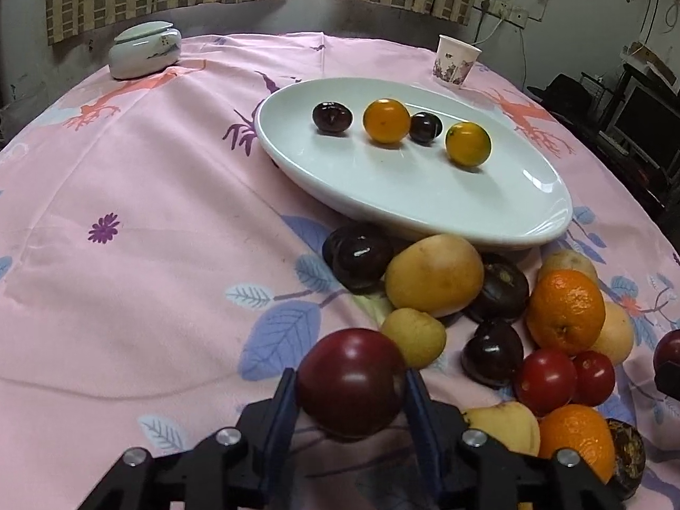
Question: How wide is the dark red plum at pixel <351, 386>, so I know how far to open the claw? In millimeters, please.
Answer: 38

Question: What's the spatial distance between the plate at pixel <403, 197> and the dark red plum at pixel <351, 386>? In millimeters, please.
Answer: 146

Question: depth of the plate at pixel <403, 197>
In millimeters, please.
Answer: 207

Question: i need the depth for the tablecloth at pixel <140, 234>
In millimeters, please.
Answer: 164

